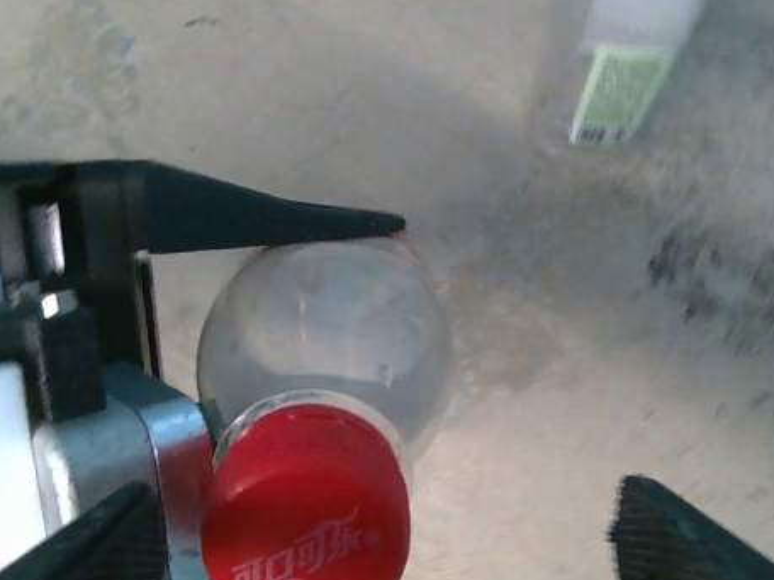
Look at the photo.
Suppose the red cap at pixel [304, 526] were placed in the bottle at pixel [328, 348]'s spot. Would it appear smaller in the camera image than it does now?
=> yes
In a camera coordinate system whose z axis points into the scene, would the bottle at pixel [328, 348] sit at a lower z than the red cap at pixel [304, 526]?
=> no
